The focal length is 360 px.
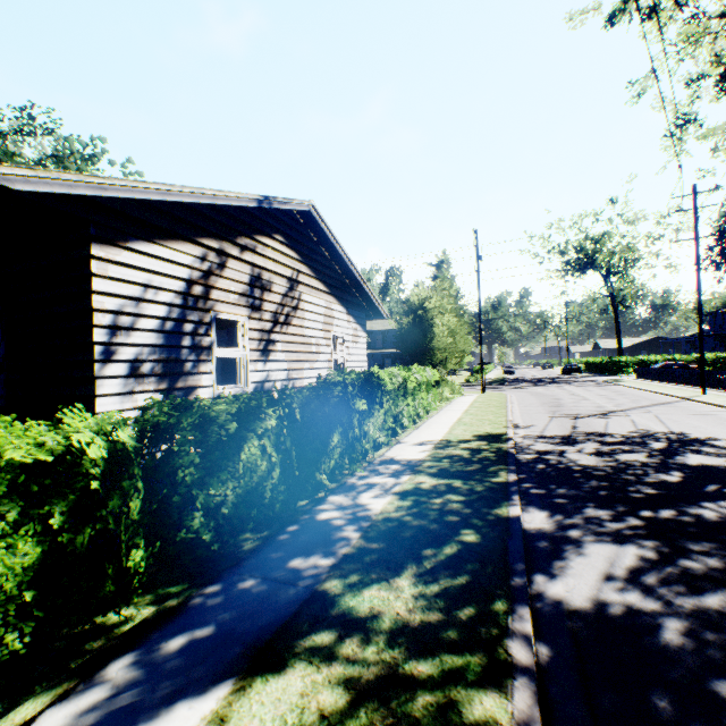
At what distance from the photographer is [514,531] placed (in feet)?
16.4

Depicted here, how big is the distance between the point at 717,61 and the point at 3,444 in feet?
87.9

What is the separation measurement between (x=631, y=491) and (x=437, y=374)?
11388mm

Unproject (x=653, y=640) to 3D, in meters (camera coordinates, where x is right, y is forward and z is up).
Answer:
(2.51, 3.13, -2.39)

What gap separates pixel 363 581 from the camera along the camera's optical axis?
3.96 meters

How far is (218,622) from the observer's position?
3.42m

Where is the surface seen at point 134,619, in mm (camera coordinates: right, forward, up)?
(-2290, 3637, -2574)

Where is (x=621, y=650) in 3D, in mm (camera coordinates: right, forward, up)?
(2162, 3041, -2409)

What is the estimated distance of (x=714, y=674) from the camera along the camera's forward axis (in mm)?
2777

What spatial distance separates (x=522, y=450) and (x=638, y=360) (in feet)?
155

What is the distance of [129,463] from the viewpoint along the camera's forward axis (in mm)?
3703

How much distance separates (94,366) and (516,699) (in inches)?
224

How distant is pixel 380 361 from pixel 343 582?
52880 millimetres

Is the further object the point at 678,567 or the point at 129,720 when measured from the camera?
the point at 678,567

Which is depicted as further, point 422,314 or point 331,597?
point 422,314

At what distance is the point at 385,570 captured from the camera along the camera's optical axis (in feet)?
13.7

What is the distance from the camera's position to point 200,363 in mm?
6504

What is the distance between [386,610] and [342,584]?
2.07 feet

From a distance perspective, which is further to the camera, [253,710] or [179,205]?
[179,205]

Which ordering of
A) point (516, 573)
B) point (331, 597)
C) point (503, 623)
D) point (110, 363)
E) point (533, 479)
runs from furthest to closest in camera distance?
1. point (533, 479)
2. point (110, 363)
3. point (516, 573)
4. point (331, 597)
5. point (503, 623)

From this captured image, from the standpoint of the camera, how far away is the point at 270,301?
8.55 metres

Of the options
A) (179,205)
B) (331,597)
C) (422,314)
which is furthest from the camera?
(422,314)

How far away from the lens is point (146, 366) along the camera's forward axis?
18.2 ft
